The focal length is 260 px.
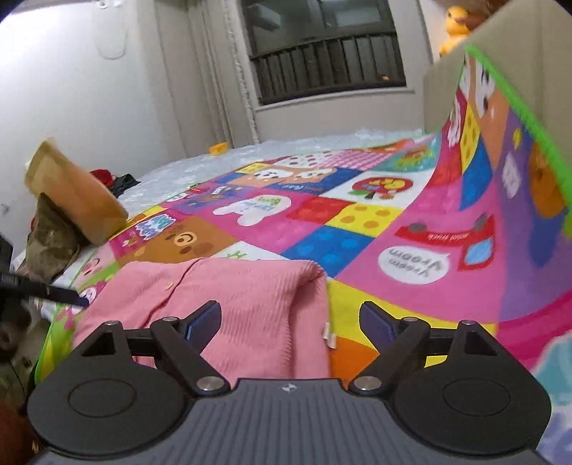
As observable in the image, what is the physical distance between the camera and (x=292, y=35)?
193.7cm

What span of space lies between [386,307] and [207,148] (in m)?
2.574

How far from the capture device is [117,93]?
151.9 cm

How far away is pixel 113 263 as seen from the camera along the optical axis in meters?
0.468

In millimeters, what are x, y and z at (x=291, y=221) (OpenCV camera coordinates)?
(4, -34, 461)

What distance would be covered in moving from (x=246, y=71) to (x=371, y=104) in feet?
4.028

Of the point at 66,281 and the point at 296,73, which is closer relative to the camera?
the point at 66,281

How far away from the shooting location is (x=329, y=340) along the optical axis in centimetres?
22.0

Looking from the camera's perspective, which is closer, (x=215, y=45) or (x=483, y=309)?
(x=483, y=309)

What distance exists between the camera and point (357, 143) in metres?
1.008

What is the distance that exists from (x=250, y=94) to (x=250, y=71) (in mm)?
240

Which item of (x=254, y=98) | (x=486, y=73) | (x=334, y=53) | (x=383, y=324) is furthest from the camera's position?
(x=254, y=98)

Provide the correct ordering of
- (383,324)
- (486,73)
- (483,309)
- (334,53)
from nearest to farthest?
1. (383,324)
2. (483,309)
3. (486,73)
4. (334,53)

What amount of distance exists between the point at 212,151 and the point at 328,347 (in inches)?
62.47

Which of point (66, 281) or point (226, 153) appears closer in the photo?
point (66, 281)

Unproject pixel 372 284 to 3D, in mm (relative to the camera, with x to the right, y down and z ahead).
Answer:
(91, 47, 279)

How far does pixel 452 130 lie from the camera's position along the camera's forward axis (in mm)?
487

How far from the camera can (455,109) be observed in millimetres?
443

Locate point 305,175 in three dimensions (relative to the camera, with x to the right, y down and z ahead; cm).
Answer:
(4.4, -18.3, 72.5)

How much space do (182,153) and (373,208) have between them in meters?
2.198

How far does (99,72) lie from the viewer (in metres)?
1.328

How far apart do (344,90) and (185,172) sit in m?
1.617

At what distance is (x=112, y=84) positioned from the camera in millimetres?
1457
